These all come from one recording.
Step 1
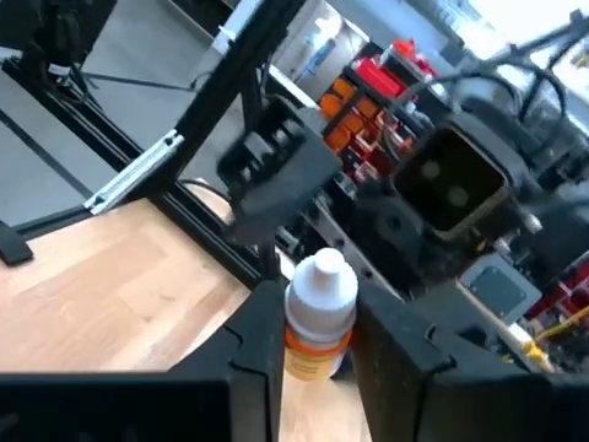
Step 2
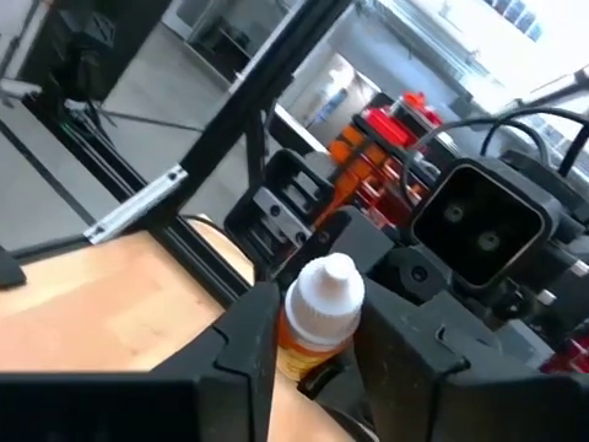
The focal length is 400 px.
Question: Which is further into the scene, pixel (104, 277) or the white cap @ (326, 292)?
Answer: Pixel (104, 277).

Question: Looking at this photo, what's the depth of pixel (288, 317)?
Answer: 9.3 cm.

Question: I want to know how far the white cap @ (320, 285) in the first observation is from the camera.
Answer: 8.7 cm.

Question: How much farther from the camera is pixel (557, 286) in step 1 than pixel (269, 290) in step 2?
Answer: 398.8 cm.

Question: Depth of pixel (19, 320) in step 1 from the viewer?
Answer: 30.2 cm.

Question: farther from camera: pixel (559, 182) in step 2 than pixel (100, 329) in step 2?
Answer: No.

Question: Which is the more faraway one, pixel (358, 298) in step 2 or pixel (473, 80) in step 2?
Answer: Pixel (473, 80) in step 2.

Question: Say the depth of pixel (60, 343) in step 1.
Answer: 31.3 cm.

